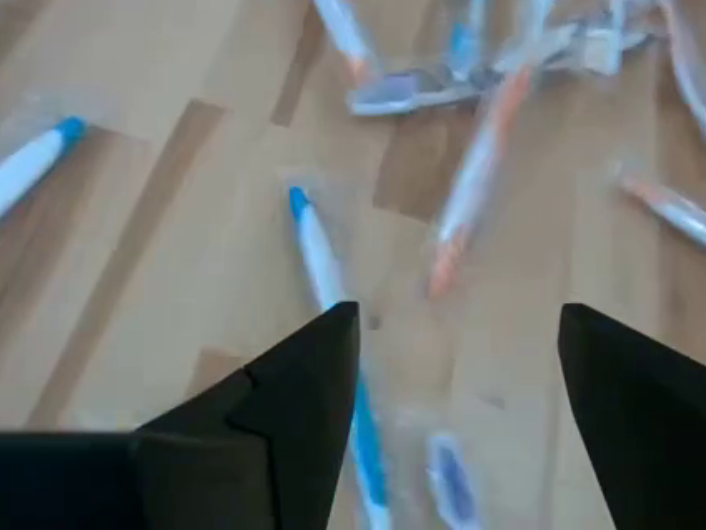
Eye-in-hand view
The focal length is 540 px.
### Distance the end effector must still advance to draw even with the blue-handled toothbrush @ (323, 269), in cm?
8.9

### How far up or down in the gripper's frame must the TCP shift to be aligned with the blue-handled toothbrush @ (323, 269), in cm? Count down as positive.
2.9

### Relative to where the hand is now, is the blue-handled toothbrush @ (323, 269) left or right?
left

